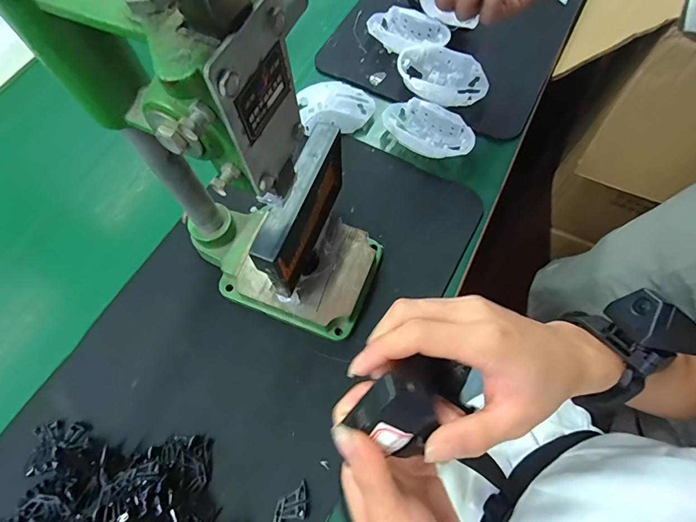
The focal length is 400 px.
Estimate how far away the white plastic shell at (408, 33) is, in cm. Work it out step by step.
Edge pixels: (370, 35), (439, 22)
Actual span ≈ 9.6 cm
Apparent span = √((439 − 370)² + (35 − 22)²) = 70 px
Distance = focal length × actual span / apparent span = 400 × 9.6 / 70 = 54.9 cm
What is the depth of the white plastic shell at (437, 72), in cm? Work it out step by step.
Edge pixels: (397, 61), (488, 90)
Actual span ≈ 12.2 cm
Apparent span = √((488 − 397)² + (90 − 61)²) = 96 px
Distance = focal length × actual span / apparent span = 400 × 12.2 / 96 = 50.8 cm
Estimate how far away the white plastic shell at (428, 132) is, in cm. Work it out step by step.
Edge pixels: (384, 110), (471, 150)
Actual span ≈ 11.7 cm
Apparent span = √((471 − 384)² + (150 − 110)²) = 96 px
Distance = focal length × actual span / apparent span = 400 × 11.7 / 96 = 48.8 cm
